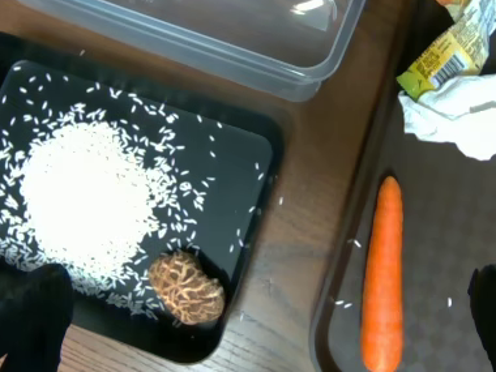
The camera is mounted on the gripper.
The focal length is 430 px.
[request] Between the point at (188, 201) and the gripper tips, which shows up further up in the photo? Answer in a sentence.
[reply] The point at (188, 201) is further up in the photo.
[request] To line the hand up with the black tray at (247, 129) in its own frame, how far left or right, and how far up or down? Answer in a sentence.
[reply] To center the black tray at (247, 129) on the tool axis, the gripper moves 2.3 cm to the left and 7.9 cm down.
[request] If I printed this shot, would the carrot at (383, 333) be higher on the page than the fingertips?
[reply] No.
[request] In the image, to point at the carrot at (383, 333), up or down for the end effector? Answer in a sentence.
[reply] Judging by the wrist camera, the tool tip reaches alignment with the carrot at (383, 333) by moving down.
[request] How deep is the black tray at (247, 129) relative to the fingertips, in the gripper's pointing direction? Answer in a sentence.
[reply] To be level with the black tray at (247, 129), the gripper must still advance 25.3 cm.
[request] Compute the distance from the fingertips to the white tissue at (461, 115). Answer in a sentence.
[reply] The white tissue at (461, 115) sits 27.7 cm from the gripper's fingertips.
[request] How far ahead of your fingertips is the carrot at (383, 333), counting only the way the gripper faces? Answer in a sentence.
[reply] To be level with the carrot at (383, 333), the gripper must still advance 13.7 cm.
